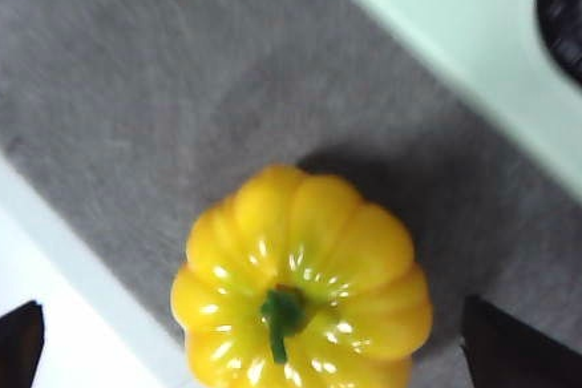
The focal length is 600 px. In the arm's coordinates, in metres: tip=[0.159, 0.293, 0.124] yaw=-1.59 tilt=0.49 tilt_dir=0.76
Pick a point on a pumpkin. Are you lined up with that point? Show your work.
Pumpkin: at (302, 298)
Going straight down, the gripper lands at: (321, 271)
Error right in the picture ≈ -0.006 m
Error up in the picture ≈ -0.008 m
Picture right, in the arm's axes = (cos(yaw), sin(yaw)) = (cos(-1.59), sin(-1.59)) = (-0.019, -1.000)
Picture up, in the arm's axes = (-sin(yaw), cos(yaw)) = (1.000, -0.019)
Move = error right × picture right + error up × picture up = -0.006 × (-0.019, -1.000) + (-0.008) × (1.000, -0.019) = (-0.008, 0.006) m
New position = tip + move = (0.159, 0.293) + (-0.008, 0.006) = (0.151, 0.299) m
Length of the move = √((-0.008)² + 0.006²) = 0.010 m
Lined up (within 0.02 m)? 0.010 < 0.02, so yes
